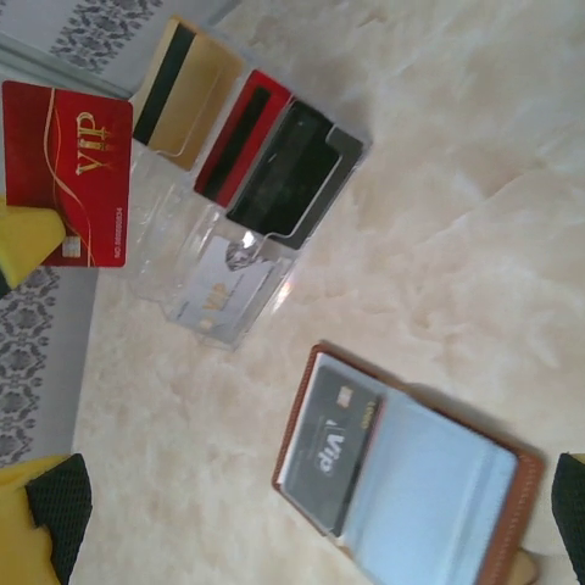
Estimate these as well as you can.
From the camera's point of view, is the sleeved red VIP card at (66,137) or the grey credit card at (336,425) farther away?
The grey credit card.
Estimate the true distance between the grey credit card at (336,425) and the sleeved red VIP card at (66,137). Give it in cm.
20.8 cm.
